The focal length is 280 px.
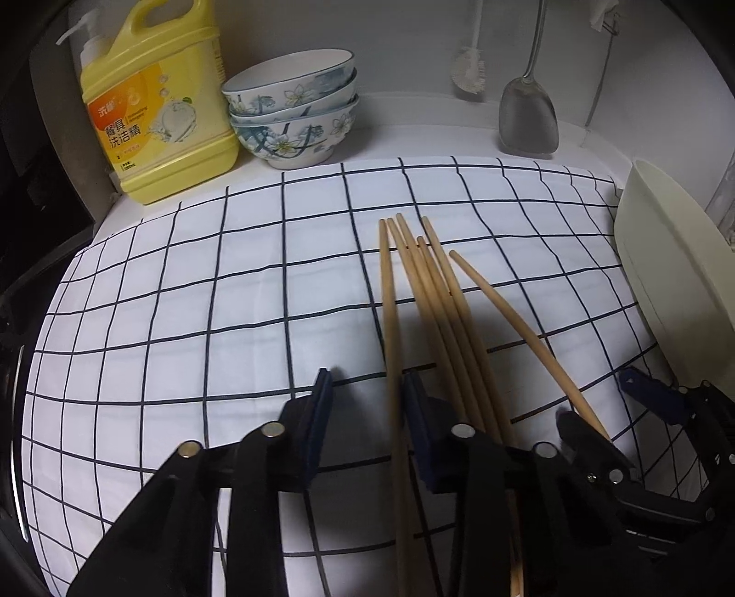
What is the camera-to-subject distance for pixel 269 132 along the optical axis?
178 mm

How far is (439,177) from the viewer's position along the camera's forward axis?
0.203m

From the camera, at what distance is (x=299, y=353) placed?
5.30 inches

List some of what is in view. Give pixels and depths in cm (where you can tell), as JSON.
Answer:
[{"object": "yellow detergent bottle", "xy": [155, 119]}, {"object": "brush", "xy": [469, 69]}, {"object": "checked cloth", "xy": [184, 299], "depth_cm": 15.2}, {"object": "metal spatula", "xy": [528, 119], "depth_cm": 22.4}]

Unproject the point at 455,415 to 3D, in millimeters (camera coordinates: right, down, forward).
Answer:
(29, 35, 84)

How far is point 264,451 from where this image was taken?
0.212 feet

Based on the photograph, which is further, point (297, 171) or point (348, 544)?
point (297, 171)

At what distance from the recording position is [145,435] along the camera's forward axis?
0.346 ft

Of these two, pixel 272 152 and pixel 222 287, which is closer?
pixel 222 287

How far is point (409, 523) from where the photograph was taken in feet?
0.301

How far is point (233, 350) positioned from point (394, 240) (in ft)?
0.383

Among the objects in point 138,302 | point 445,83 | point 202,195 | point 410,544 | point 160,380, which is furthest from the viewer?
point 445,83

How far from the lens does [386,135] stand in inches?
10.84

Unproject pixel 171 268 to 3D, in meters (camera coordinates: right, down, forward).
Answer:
(-0.139, -0.027, 0.163)

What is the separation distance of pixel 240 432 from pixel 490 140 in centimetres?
38.7

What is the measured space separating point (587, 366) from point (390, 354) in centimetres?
12.2

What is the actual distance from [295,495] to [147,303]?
154mm

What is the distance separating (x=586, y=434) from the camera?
0.089 metres
